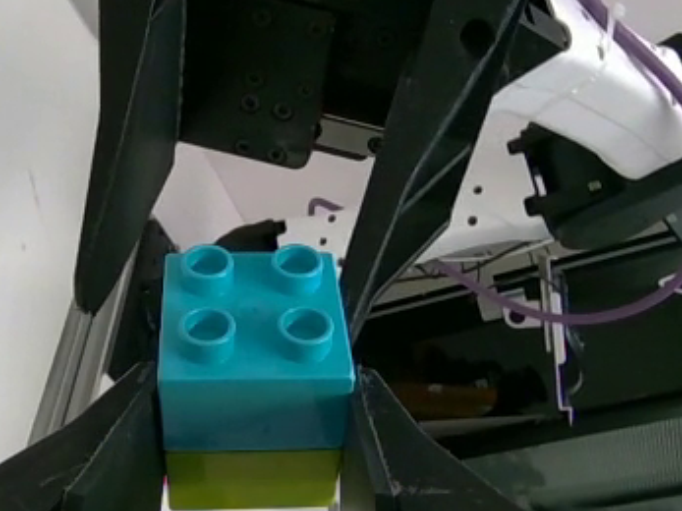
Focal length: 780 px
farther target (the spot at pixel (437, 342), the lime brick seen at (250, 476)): spot at pixel (437, 342)
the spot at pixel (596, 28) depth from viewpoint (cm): 39.4
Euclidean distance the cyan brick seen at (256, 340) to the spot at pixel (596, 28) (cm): 32.5
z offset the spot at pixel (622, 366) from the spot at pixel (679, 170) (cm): 367.2
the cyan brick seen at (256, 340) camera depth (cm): 12.7
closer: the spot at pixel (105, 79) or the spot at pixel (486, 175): spot at pixel (105, 79)
